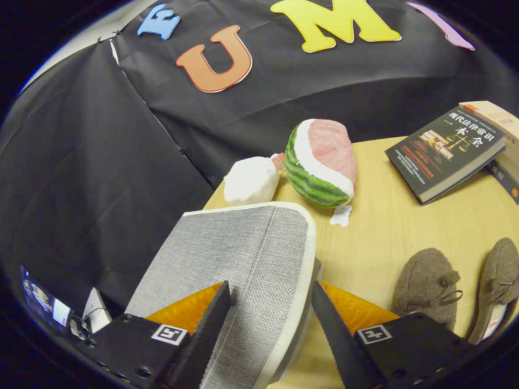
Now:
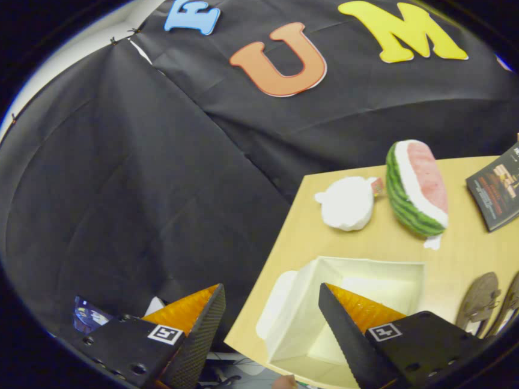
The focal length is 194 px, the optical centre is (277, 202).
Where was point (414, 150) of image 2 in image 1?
[319, 124]
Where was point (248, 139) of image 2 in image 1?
[185, 134]
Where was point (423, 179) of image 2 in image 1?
[317, 143]
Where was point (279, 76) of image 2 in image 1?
[212, 74]
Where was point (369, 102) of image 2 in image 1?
[289, 91]
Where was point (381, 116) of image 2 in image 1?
[301, 103]
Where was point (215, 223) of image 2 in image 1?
[147, 213]
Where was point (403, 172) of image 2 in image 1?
[297, 140]
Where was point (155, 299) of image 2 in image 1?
[93, 287]
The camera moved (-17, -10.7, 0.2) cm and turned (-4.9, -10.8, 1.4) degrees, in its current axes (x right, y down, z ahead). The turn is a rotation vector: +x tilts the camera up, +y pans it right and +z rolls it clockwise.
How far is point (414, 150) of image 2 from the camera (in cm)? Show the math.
Match in image 1: (319, 124)
Lens distortion: too large to triangulate
Depth by eye ≈ 38.3 cm
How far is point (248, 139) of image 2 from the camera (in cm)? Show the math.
Match in image 1: (185, 134)
Lens distortion: too large to triangulate
Depth by eye ≈ 84.4 cm
